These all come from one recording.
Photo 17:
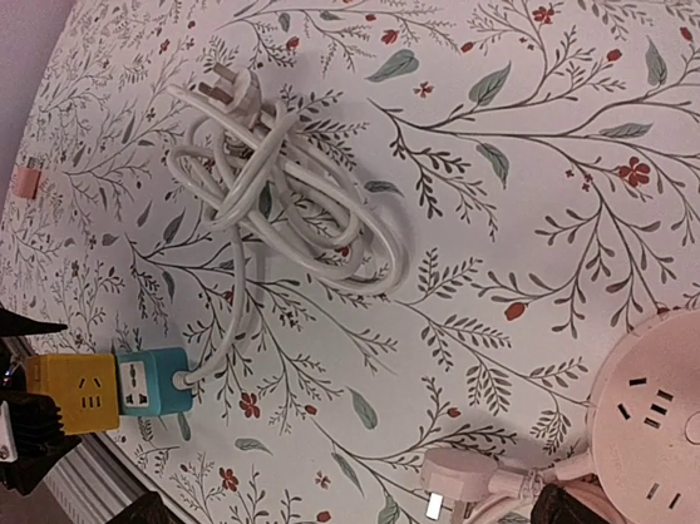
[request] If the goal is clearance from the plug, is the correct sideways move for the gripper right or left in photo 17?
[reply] Right.
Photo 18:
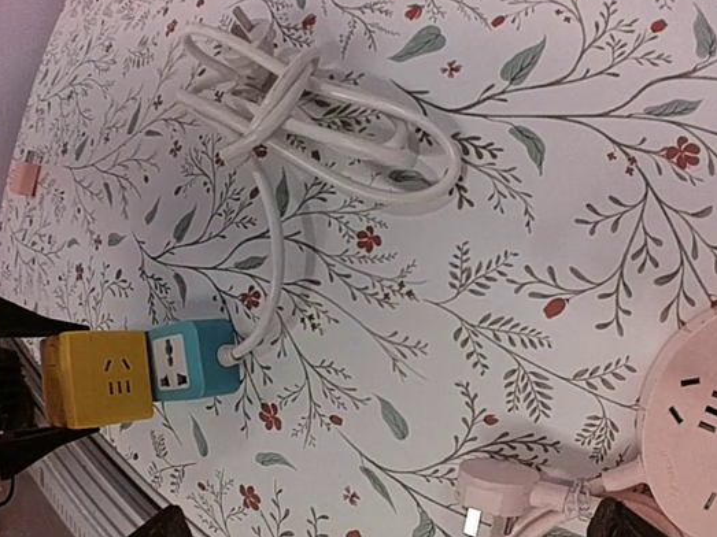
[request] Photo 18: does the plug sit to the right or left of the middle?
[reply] Right.
